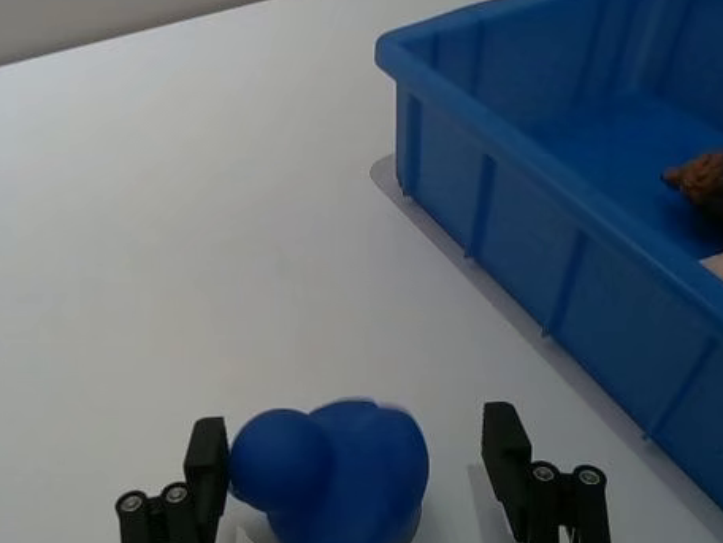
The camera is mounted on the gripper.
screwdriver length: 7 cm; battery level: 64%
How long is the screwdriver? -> 7 cm
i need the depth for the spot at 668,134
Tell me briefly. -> The camera is 309 millimetres from the spot at 668,134.
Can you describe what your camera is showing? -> My gripper is open around a smooth, rounded blue object on a white surface, with a blue bin off to the right.
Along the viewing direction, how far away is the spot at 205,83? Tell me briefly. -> I'd estimate 347 millimetres.
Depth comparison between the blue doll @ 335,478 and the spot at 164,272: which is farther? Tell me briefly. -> My answer is the spot at 164,272.
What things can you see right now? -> I can see a rounded blue object, a blue plastic bin with a brown item inside, a white table and my black gripper fingers.
